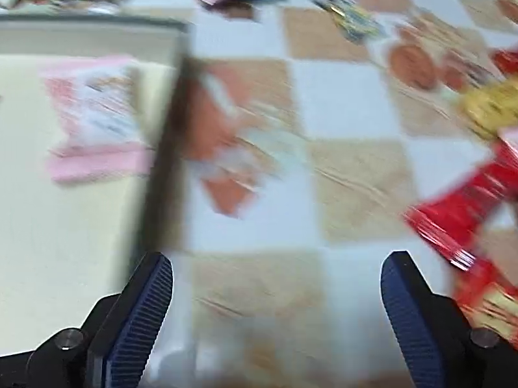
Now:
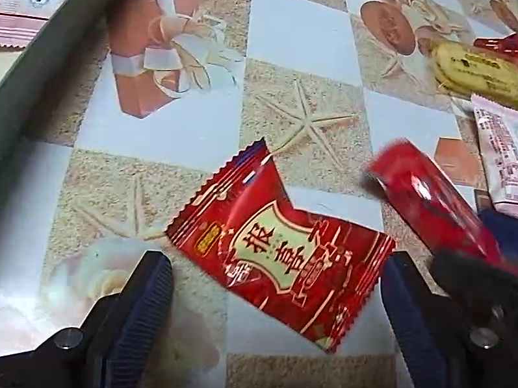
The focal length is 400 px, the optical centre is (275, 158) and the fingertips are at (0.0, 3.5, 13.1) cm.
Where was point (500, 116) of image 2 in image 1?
out of view
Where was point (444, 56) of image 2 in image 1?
[473, 105]
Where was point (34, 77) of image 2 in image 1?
[142, 206]
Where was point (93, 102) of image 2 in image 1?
[188, 210]
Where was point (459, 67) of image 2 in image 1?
[487, 110]
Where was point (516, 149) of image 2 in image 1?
out of view
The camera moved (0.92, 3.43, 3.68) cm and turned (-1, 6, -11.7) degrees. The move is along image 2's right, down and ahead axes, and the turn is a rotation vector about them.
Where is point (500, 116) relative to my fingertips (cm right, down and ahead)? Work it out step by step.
Same point in image 1: out of view, so can't triangulate
Depth ≈ 20.9 cm
Right of the camera ≈ 13.3 cm
Down from the camera ≈ -2.5 cm
Offset = (right, down, depth) − fingertips = (13.3, -2.5, 20.9) − (0.0, 3.5, 13.1) = (13.3, -6.0, 7.8) cm
Is that point where the fingertips would close? no
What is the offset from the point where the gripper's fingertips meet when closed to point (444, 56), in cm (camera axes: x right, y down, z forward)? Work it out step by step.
Same point in image 1: (473, 105)
Lens distortion: too large to triangulate
Depth ≈ 22.4 cm
Right of the camera ≈ 10.3 cm
Down from the camera ≈ -6.3 cm
Offset = (right, down, depth) − fingertips = (10.3, -6.3, 22.4) − (0.0, 3.5, 13.1) = (10.3, -9.8, 9.3) cm
Is that point where the fingertips would close? no
